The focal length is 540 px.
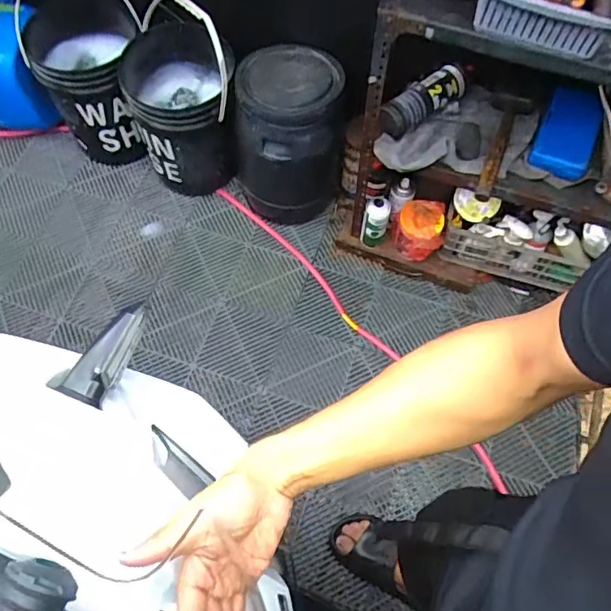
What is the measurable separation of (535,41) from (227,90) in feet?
2.318

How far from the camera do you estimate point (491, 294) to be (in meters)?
1.467

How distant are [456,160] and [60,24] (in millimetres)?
1253

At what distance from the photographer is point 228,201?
1.598 m

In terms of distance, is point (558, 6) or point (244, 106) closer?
point (558, 6)

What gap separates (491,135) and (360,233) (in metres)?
0.435

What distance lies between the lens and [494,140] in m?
1.197

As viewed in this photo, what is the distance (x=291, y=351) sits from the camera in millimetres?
1442

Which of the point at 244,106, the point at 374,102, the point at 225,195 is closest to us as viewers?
the point at 374,102

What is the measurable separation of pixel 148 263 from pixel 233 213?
11.25 inches

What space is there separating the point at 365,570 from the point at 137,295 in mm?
904

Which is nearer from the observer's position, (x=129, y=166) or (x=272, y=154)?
(x=272, y=154)

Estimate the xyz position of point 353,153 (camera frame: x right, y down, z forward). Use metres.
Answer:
(0.129, -0.413, 1.458)

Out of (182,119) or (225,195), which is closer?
(182,119)

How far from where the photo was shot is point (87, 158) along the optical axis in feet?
5.462

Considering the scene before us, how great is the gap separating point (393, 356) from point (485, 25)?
812 millimetres

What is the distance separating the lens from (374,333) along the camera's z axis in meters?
1.444

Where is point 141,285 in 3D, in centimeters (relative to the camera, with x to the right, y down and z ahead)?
(-45.4, -5.5, 149.1)

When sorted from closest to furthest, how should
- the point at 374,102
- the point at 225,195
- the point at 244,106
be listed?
the point at 374,102
the point at 244,106
the point at 225,195

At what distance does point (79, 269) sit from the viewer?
153.7 cm

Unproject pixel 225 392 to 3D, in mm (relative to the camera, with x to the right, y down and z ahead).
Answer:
(-204, 223, 1370)

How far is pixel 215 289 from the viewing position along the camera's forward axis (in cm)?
149.9

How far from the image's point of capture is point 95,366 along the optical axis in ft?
1.351
